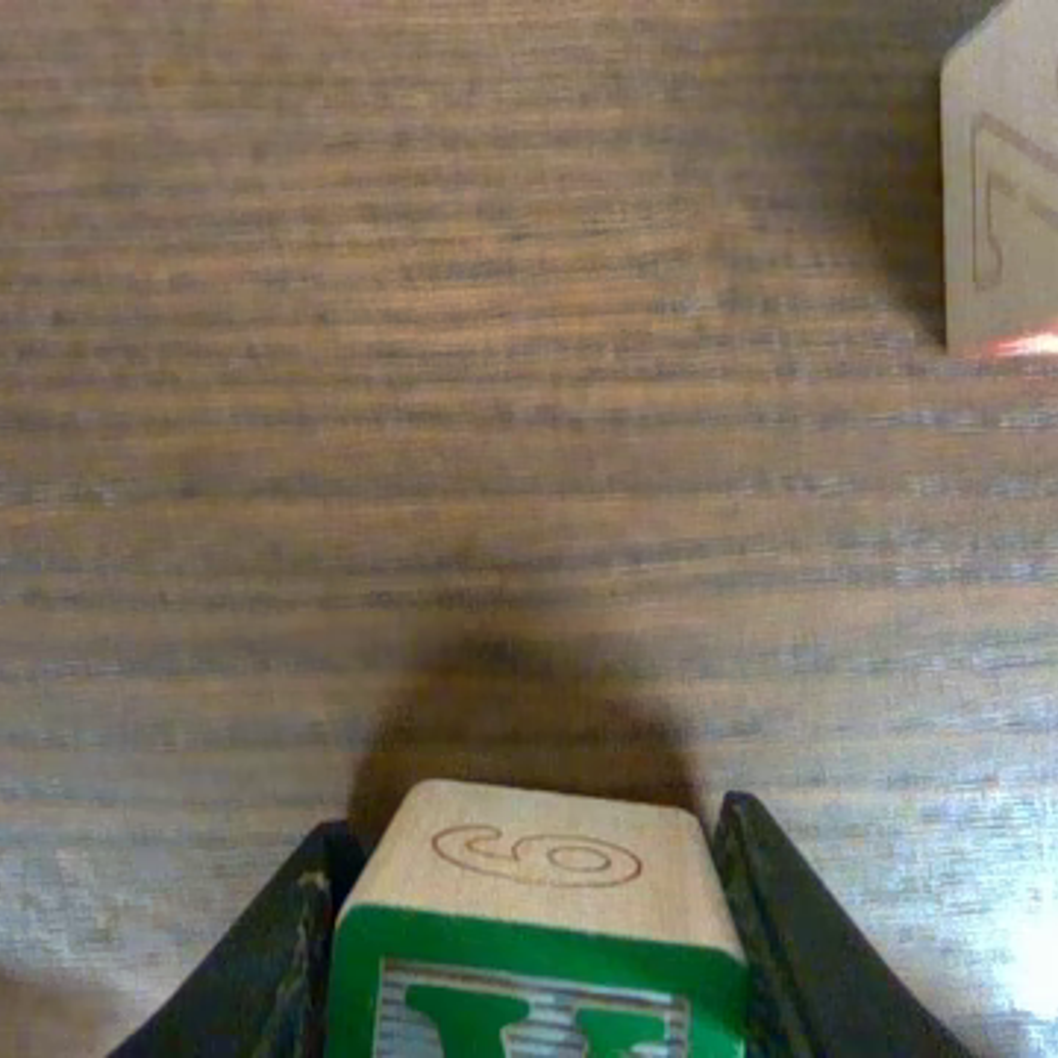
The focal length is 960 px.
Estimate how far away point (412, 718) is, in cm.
10.1
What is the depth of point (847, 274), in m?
0.101
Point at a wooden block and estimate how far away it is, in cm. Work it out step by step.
Location: (533, 936)
Endpoints: (342, 919), (730, 919)
Size in the image = 730 - 342 = 388 px
Actual size: about 3.0 cm
Distance from the camera = focal length * actual size / size in the image = 960 * 3.0 / 388 = 7.4 cm
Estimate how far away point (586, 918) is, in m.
0.072
